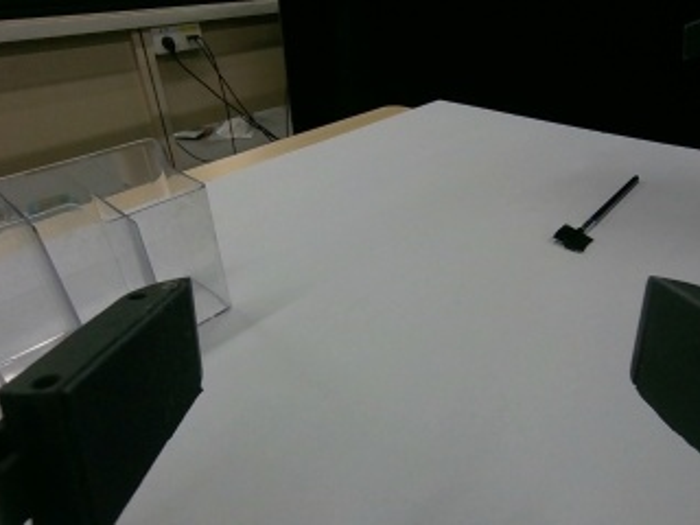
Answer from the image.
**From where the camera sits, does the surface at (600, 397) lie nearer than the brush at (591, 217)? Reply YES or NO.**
YES

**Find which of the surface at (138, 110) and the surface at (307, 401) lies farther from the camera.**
surface at (138, 110)

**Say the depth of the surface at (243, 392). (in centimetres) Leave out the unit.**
25.5

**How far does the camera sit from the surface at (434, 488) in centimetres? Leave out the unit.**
20.2

